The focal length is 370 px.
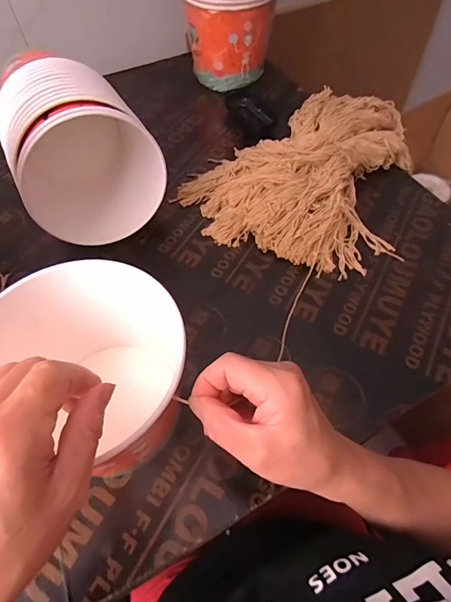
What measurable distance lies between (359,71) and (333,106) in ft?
3.833

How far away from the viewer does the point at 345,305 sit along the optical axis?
17.59 inches

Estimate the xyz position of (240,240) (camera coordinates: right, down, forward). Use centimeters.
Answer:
(2.1, -8.2, 50.3)

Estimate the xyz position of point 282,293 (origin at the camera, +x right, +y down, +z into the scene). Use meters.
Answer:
(0.070, -0.009, 0.457)

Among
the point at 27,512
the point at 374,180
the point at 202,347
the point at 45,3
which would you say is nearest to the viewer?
the point at 27,512

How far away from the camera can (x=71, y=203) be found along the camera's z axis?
43.3cm

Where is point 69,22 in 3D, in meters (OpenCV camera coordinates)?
(-0.279, -0.498, 0.668)

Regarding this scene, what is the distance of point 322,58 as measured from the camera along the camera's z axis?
1555 millimetres

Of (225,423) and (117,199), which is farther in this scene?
(117,199)

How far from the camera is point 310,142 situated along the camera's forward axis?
20.35 inches

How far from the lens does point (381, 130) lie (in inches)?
21.61

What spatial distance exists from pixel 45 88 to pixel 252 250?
293 mm

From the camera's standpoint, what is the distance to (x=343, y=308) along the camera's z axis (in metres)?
0.443

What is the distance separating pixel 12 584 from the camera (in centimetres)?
16.0

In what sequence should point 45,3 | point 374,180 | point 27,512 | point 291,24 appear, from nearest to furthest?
point 27,512, point 374,180, point 45,3, point 291,24

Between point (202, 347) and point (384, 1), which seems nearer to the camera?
point (202, 347)

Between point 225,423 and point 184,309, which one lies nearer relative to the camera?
point 225,423

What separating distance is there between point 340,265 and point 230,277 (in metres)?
0.141

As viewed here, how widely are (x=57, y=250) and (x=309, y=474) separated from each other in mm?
422

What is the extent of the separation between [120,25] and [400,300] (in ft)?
2.252

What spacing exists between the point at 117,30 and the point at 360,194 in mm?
543

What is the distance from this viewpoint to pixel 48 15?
654mm

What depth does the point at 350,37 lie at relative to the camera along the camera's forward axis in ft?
4.684
